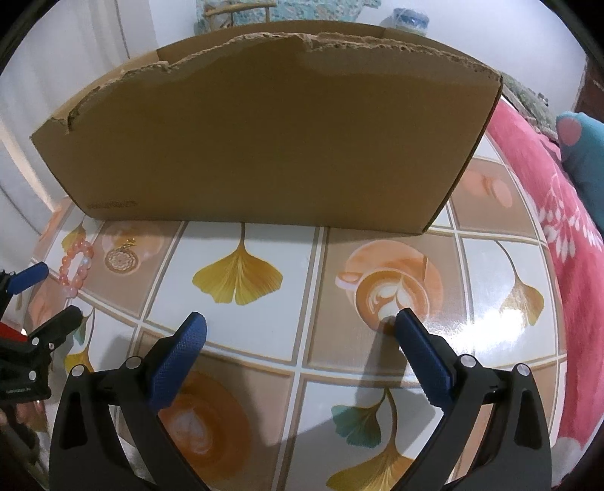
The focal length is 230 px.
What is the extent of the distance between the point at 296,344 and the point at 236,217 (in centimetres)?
8.4

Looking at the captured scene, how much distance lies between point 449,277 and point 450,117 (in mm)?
94

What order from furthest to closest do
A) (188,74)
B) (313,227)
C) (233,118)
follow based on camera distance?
(313,227), (233,118), (188,74)

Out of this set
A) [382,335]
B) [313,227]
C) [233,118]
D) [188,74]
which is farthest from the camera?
[313,227]

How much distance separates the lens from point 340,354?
0.104m

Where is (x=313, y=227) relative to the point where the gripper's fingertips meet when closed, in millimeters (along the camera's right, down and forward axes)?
(7, -50, 14)

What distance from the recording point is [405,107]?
2.73 inches

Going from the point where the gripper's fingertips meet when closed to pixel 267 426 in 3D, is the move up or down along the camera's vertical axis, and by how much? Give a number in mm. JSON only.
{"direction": "down", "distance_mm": 46}

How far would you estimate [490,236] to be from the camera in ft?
0.424

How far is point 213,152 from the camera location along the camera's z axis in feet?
0.318

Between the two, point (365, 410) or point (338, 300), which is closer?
point (365, 410)

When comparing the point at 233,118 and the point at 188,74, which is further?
the point at 233,118

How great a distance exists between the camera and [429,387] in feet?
0.215

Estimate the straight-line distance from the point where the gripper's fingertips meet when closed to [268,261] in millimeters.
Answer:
35

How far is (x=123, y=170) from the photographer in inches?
4.08

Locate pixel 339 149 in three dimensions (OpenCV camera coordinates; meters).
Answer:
(0.017, -0.043, 0.092)

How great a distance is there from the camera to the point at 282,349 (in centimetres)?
10.6

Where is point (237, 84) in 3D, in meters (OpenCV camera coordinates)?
(-0.023, -0.061, 0.067)

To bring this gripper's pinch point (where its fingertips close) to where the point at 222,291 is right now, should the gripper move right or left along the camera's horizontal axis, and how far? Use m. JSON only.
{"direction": "left", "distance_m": 0.044}

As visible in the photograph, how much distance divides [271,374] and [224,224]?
9.7cm

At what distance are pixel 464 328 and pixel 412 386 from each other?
4.6 cm

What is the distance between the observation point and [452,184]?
0.099 meters

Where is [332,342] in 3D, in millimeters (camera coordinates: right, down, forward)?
(16, 46, 107)

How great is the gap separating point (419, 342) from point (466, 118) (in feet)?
0.313

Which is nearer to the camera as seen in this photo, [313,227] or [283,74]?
[283,74]

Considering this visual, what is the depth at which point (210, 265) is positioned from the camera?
0.430 ft
